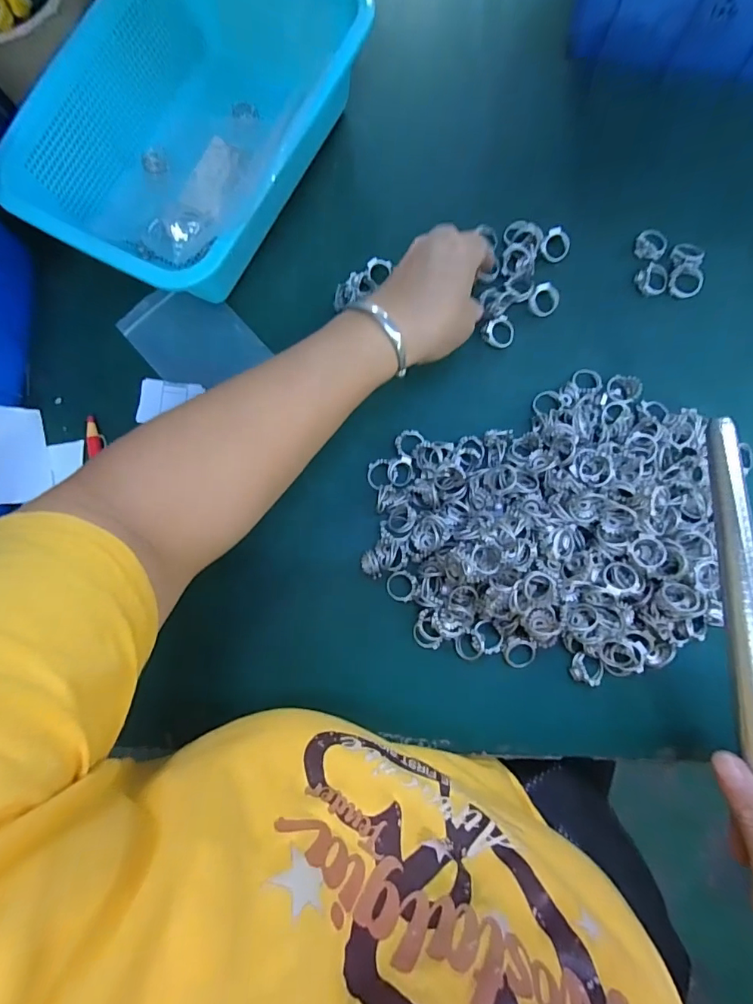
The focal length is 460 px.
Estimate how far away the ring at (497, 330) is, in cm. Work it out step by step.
Opposite edges: (501, 314), (501, 349)
True size: about 2.7 cm
Size in pixels = 349 - 314 = 35 px
Distance = focal length * true size / size in pixels = 460 * 2.7 / 35 = 35.5 cm
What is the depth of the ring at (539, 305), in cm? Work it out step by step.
Opposite edges: (543, 282), (543, 318)
True size: about 2.8 cm
Size in pixels = 318 - 282 = 36 px
Distance = focal length * true size / size in pixels = 460 * 2.8 / 36 = 35.8 cm
